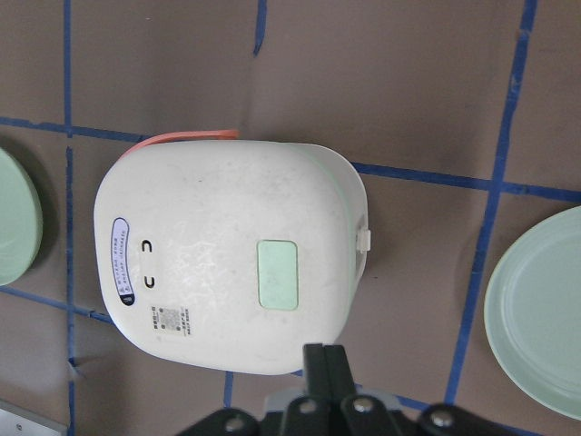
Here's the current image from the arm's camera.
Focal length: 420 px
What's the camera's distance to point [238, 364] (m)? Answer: 0.292 m
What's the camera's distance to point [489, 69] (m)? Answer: 0.376 m
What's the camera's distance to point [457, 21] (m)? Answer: 0.377 m
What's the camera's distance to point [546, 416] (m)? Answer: 0.408 m
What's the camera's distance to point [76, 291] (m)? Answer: 0.563 m
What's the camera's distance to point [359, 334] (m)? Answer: 0.453 m
